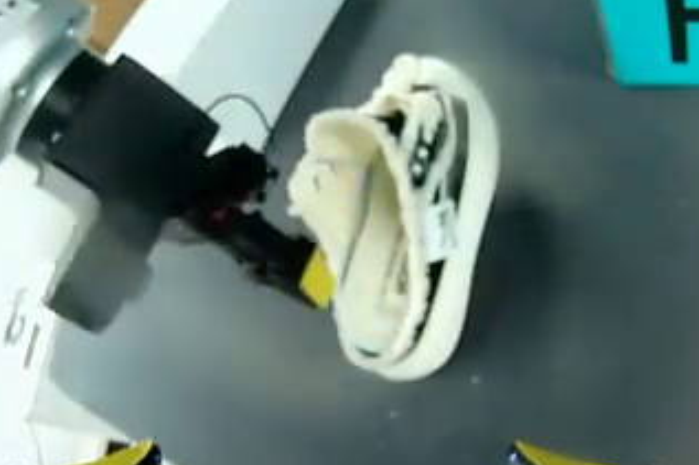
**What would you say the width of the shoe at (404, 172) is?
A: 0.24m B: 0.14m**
B: 0.14m

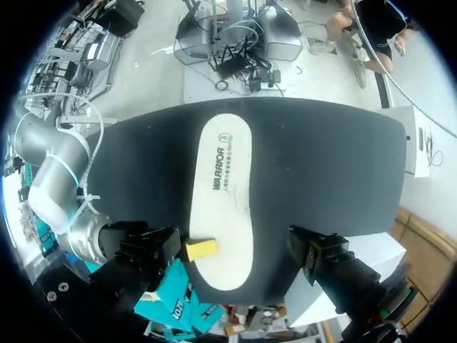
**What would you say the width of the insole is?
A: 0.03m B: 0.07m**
B: 0.07m

